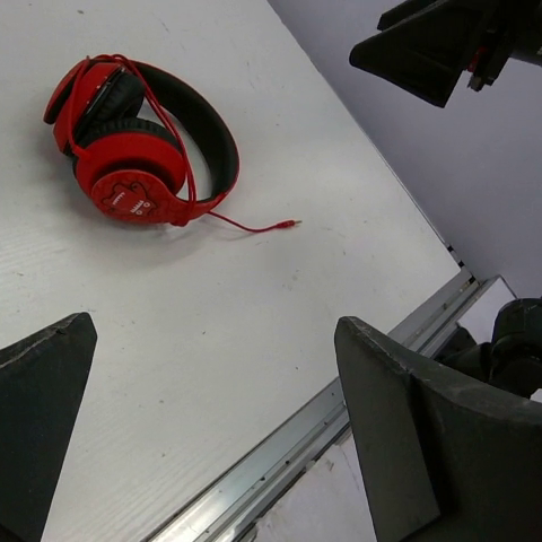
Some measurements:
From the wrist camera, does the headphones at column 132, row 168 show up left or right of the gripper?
left
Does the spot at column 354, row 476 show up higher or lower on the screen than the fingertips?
lower
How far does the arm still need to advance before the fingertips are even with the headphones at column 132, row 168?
184 mm
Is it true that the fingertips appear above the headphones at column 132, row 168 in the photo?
no
